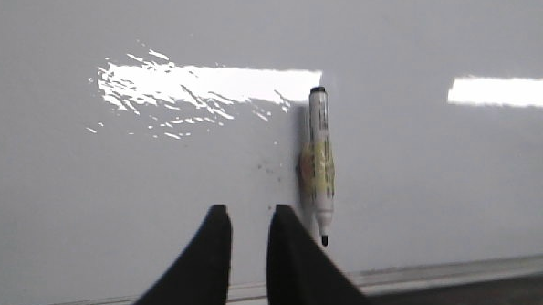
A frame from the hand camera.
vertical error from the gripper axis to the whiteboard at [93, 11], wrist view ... 20 mm up
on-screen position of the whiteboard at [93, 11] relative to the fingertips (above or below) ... above
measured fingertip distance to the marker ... 239 mm
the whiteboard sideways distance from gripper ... 119 mm to the left
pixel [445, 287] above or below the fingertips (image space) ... below
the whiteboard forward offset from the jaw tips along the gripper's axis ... 261 mm
